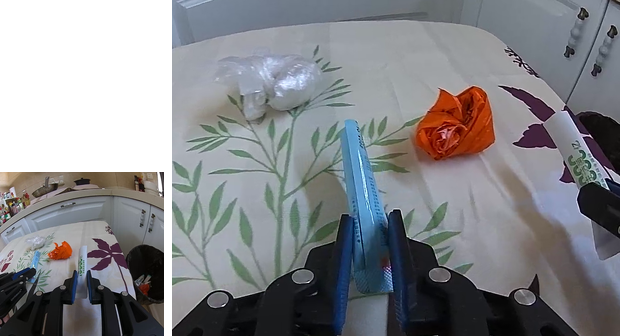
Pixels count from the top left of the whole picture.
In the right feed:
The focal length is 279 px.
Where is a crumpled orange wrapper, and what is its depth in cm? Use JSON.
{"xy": [454, 124], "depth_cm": 16.0}
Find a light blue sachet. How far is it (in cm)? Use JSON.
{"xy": [361, 185], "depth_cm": 13.6}
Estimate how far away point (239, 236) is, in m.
0.134
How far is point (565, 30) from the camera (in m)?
0.445
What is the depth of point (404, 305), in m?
0.068
